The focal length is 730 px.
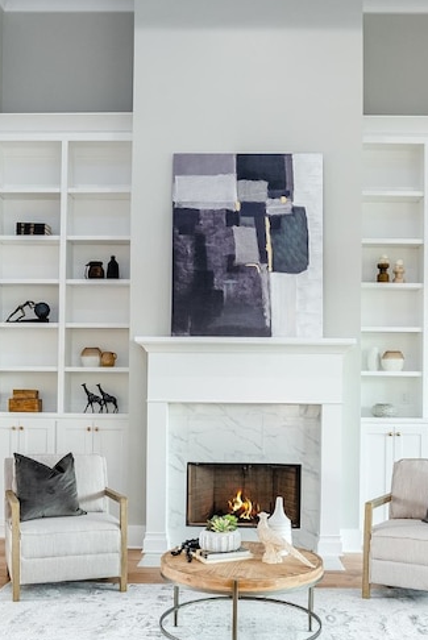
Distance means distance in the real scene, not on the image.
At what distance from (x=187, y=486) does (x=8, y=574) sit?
1.42 m

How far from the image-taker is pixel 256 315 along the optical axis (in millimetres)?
5320

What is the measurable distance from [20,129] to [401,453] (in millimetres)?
4001

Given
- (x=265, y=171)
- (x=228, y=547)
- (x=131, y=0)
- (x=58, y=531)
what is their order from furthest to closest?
(x=131, y=0) > (x=265, y=171) > (x=58, y=531) > (x=228, y=547)

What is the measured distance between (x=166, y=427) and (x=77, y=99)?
3.02 metres

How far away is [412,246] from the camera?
6.18 m

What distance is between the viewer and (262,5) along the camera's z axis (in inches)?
224

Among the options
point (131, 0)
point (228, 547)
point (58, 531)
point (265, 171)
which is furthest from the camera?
point (131, 0)

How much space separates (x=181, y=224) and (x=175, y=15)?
1.60 meters

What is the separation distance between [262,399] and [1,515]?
7.49 feet

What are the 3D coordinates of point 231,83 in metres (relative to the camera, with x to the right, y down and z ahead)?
(0.13, -1.77, 5.66)

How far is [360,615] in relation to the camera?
3.77 metres

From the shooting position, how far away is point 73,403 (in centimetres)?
619

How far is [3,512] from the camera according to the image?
5.75 meters

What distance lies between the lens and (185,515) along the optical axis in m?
5.39

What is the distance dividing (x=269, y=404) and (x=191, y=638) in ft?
7.27

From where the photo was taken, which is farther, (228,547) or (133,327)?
(133,327)

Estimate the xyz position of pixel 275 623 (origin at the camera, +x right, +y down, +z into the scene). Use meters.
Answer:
(0.32, 1.55, 3.64)

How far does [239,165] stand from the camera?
551cm

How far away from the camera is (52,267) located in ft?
21.0

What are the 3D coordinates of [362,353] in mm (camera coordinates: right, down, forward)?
(1249, 288, 6100)

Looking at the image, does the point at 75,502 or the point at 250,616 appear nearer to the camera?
the point at 250,616

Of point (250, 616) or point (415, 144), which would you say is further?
point (415, 144)
